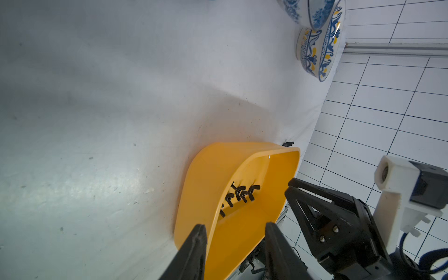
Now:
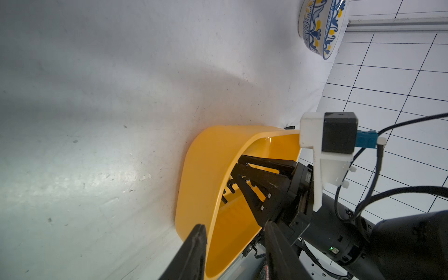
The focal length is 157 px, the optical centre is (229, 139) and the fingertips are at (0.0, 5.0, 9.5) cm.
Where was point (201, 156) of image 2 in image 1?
[201, 172]
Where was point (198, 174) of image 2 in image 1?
[198, 189]
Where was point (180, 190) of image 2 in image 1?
[180, 203]
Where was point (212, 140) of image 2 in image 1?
[212, 157]
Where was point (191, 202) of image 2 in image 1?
[190, 215]
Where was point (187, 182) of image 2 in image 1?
[187, 196]
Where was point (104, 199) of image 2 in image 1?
[111, 211]
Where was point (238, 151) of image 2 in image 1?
[238, 167]
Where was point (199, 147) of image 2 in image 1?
[199, 163]
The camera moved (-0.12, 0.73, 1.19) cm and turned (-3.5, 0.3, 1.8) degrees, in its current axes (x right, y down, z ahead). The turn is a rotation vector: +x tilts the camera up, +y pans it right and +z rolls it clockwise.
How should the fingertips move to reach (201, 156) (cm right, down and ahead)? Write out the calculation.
In image 1: (201, 172)
Lens distortion: small
Without the rotation = (201, 172) rotated by (3.5, -0.3, -1.8) degrees = (201, 163)
Disparity in y = 163 - 156 = 7 px, too small to triangulate
Depth ≈ 14.7 cm
Right of the camera ≈ -2.6 cm
Down from the camera ≈ 1.4 cm
Offset = (right, down, depth) - fingertips = (-2.6, 1.4, 14.7) - (0.0, 5.0, 9.5) = (-2.6, -3.6, 5.2) cm
Is that point where the fingertips would close? no
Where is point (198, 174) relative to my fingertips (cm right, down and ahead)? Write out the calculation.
In image 1: (198, 189)
Lens distortion: small
Without the rotation = (198, 189) rotated by (3.5, -0.3, -1.8) degrees = (199, 180)
Disparity in y = 180 - 174 = 6 px, too small to triangulate
Depth ≈ 14.5 cm
Right of the camera ≈ -2.8 cm
Down from the camera ≈ 3.0 cm
Offset = (right, down, depth) - fingertips = (-2.8, 3.0, 14.5) - (0.0, 5.0, 9.5) = (-2.8, -2.0, 5.0) cm
Is that point where the fingertips would close? no
